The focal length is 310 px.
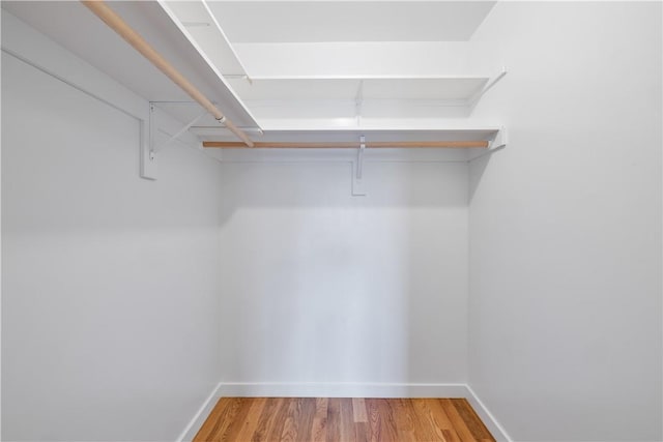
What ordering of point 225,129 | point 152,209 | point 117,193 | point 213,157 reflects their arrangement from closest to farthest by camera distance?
1. point 117,193
2. point 152,209
3. point 225,129
4. point 213,157

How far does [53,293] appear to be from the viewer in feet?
2.93

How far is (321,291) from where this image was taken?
2188 mm

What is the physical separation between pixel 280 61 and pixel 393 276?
1662 mm

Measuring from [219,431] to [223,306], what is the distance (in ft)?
2.40

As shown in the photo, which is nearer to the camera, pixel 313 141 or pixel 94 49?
pixel 94 49

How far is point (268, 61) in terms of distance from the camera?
211cm

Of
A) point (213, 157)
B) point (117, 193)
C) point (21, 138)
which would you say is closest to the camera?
point (21, 138)

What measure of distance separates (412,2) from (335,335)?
2.10m

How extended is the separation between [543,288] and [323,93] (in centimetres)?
163

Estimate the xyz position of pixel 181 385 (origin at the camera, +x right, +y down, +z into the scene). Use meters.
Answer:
(-0.78, 0.86, 1.62)

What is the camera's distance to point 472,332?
6.72ft

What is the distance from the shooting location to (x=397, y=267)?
7.12 ft

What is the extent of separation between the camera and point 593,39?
1.04 meters

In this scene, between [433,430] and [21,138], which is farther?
[433,430]

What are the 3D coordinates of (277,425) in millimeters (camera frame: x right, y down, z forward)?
(-323, 1219, 1851)

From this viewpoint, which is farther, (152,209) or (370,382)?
(370,382)

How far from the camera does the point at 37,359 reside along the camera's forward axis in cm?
85

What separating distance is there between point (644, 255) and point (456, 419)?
1527 mm

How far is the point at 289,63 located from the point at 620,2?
1.68 meters

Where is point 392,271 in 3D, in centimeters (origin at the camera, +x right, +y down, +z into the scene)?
(42, 35, 217)

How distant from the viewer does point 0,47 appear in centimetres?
74

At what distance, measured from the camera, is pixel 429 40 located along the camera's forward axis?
2.07 meters
